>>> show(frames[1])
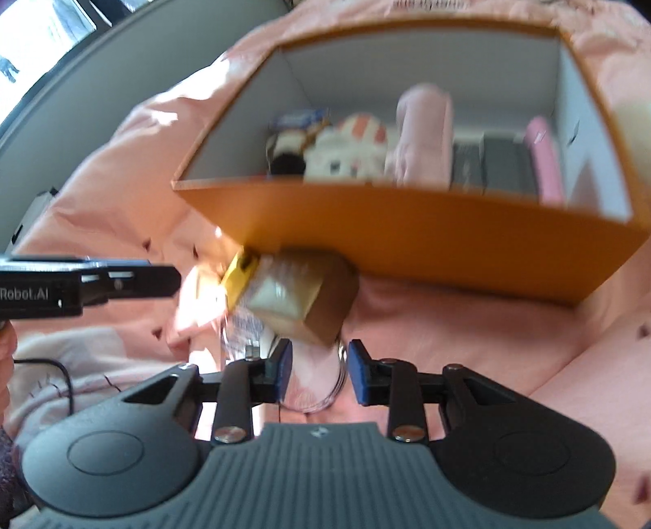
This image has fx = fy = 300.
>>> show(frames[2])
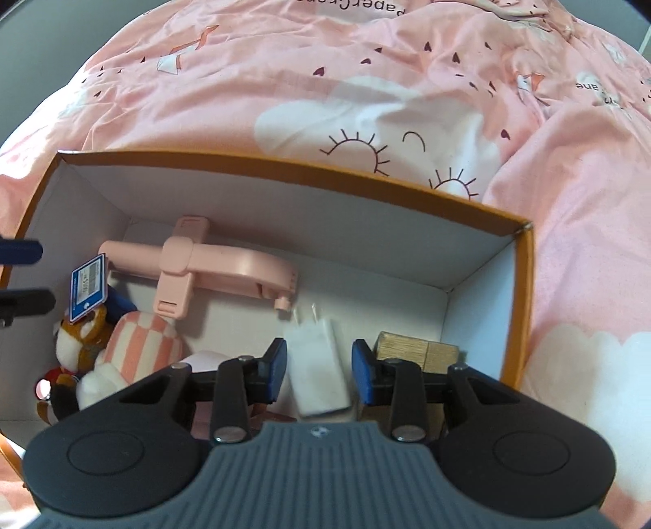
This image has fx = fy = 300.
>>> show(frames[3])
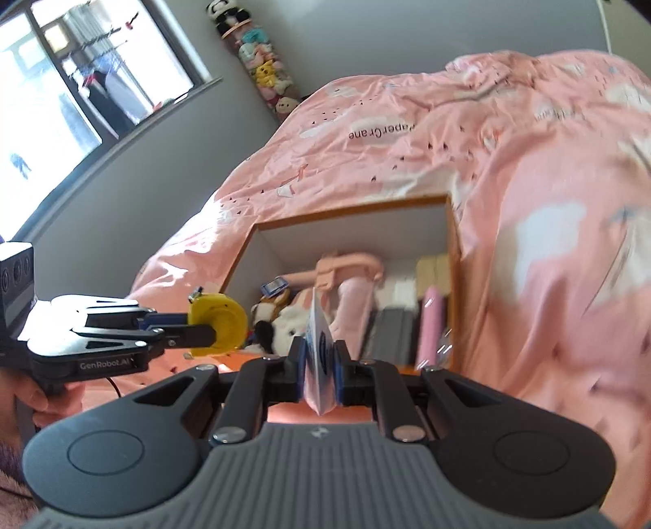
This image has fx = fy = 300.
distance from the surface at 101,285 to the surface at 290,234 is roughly 135 centimeters
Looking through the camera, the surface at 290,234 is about 47 centimeters away.
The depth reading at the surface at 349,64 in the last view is 184 centimeters.
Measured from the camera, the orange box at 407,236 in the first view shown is 16 centimeters away.
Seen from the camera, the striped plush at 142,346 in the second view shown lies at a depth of 16 centimeters.
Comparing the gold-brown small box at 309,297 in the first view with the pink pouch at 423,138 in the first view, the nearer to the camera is the pink pouch.
